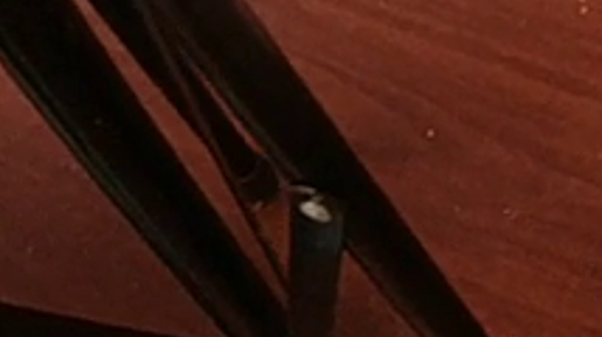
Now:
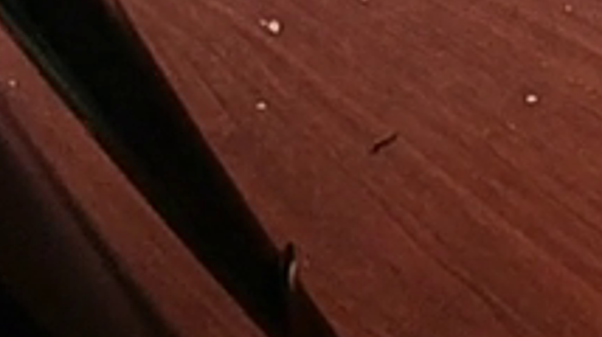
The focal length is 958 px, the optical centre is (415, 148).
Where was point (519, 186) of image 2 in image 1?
out of view
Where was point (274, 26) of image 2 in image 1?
out of view
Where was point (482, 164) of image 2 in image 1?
out of view
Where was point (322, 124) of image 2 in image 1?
out of view
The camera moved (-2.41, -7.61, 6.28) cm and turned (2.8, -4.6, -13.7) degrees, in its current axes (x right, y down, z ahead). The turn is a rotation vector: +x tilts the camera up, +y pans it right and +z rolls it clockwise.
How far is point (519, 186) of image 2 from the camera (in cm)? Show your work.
Match in image 1: out of view, so can't triangulate
Depth ≈ 38.7 cm
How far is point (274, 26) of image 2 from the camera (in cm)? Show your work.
Match in image 1: out of view, so can't triangulate
Depth ≈ 47.1 cm
